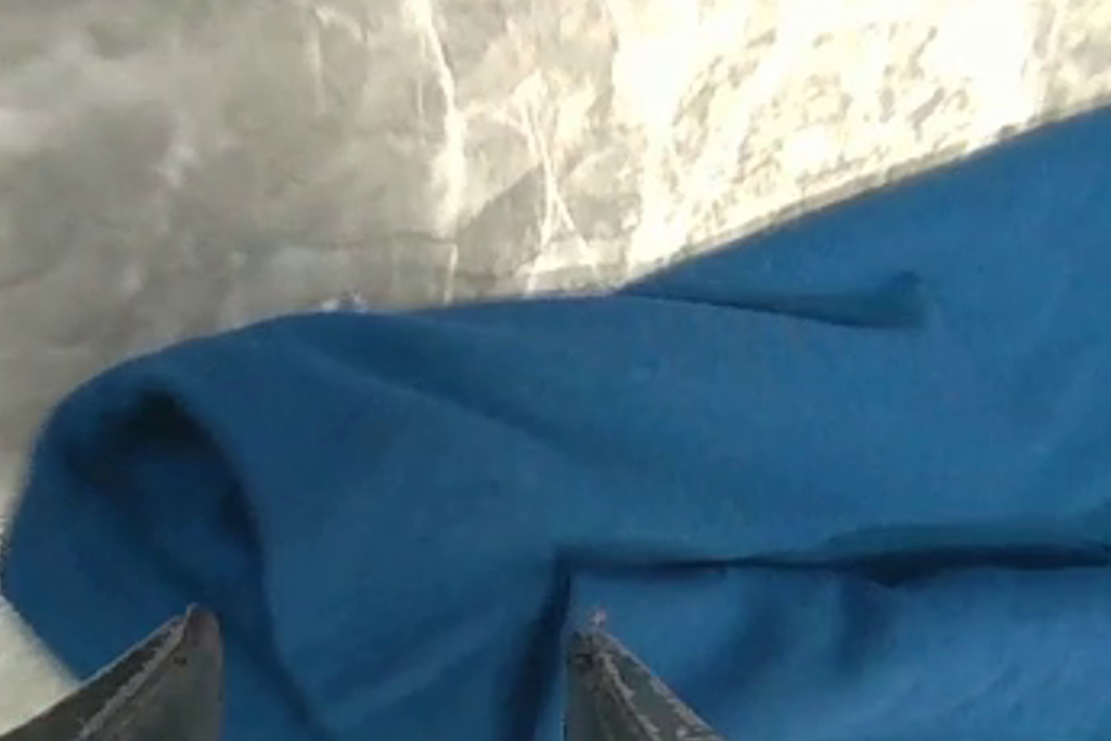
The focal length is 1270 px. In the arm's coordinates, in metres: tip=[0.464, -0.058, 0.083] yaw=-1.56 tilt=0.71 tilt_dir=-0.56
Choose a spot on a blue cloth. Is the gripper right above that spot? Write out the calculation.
Blue cloth: at (1028, 488)
Going straight down, the gripper lands at: (254, 519)
Error right in the picture ≈ 0.176 m
Error up in the picture ≈ -0.017 m (measured in the arm's xy plane; from this camera angle, the point appears above the landing spot)
Picture right, in the arm's axes = (cos(yaw), sin(yaw)) = (cos(-1.56), sin(-1.56)) = (0.011, -1.000)
Picture up, in the arm's axes = (-sin(yaw), cos(yaw)) = (1.000, 0.011)
Move = error right × picture right + error up × picture up = 0.176 × (0.011, -1.000) + (-0.017) × (1.000, 0.011) = (-0.015, -0.176) m
Goal = tip + move = (0.464, -0.058) + (-0.015, -0.176) = (0.449, -0.234) m
Length of the move = √((-0.015)² + (-0.176)²) = 0.177 m
Lined up (within 0.02 m)? 0.177 ≥ 0.02, so no
